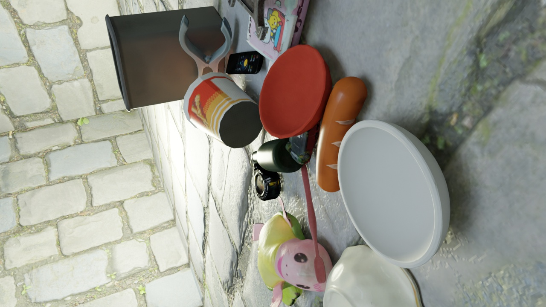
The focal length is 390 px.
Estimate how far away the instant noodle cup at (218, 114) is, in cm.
75.0
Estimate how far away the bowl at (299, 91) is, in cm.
50.4
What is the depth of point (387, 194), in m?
0.37
